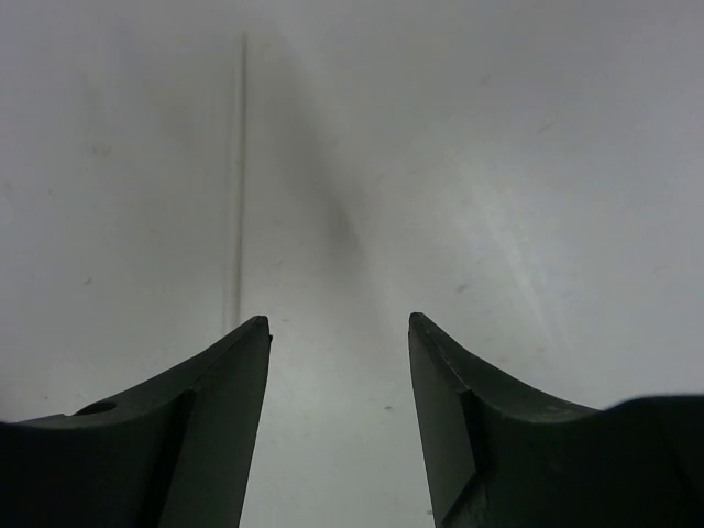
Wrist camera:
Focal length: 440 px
> Of the two, the spot at pixel (449, 42) and the spot at pixel (371, 314), which is closest to the camera?
spot at pixel (449, 42)
> Which is nearer to the camera, would you say: the spot at pixel (187, 343) or the spot at pixel (257, 351)?
spot at pixel (257, 351)
> Tell me how far it is between the spot at pixel (221, 162) and the spot at pixel (449, 42). Report lengths in mm. Number only.
119
> Please determine how far apart the spot at pixel (257, 351) and the spot at pixel (187, 343) are. Report lengths in mm. Number only.
118
> the depth at the spot at pixel (221, 162), in mm? Number only.
208
> Compute the norm of the vector from the spot at pixel (117, 85) to the spot at pixel (371, 314). Report lengths in mm. Number only.
164
> Depth reading at the spot at pixel (453, 213), in mm? Number only.
212
> what is distance of the spot at pixel (117, 85) to the camera
Report lengths in mm. Number only.
201
